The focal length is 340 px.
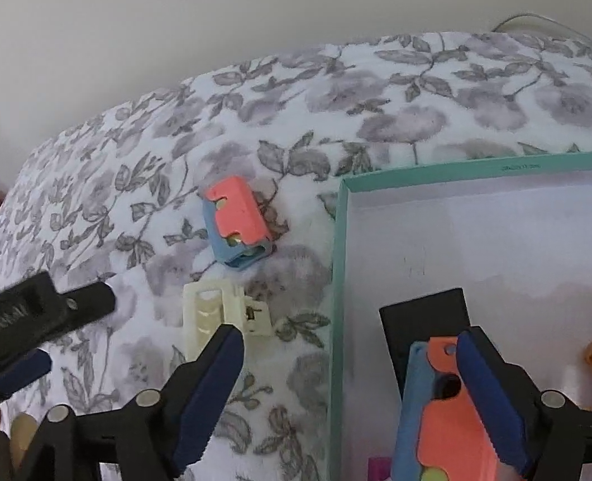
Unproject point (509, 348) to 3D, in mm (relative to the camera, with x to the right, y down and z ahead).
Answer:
(109, 58, 147)

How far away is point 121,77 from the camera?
483 millimetres

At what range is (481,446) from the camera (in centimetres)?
9.2

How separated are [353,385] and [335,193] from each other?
0.429ft

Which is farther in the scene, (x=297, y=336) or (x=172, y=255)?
(x=172, y=255)

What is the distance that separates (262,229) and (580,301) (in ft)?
0.664

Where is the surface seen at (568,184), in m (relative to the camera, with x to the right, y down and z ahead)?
(0.176, -0.037, 0.170)

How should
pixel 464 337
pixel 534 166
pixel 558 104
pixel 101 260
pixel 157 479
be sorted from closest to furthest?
pixel 157 479 < pixel 464 337 < pixel 534 166 < pixel 558 104 < pixel 101 260

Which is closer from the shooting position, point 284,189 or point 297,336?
point 297,336

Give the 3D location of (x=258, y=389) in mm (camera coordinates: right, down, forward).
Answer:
(-24, 89, 192)

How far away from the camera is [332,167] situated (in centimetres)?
25.0

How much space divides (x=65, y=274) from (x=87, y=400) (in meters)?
0.155

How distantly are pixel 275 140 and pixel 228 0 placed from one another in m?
0.231

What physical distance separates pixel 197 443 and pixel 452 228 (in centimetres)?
17.8

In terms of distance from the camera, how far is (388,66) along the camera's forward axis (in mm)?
294

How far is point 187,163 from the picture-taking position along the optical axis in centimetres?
32.3

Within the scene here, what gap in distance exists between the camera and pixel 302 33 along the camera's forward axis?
37.1 cm

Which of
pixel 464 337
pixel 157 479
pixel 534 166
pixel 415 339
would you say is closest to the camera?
pixel 157 479

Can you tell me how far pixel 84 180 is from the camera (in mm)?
415

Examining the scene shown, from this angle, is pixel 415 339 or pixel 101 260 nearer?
pixel 415 339

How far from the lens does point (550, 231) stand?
0.541ft

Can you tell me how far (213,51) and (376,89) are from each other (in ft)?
0.870

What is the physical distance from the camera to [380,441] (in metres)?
0.151
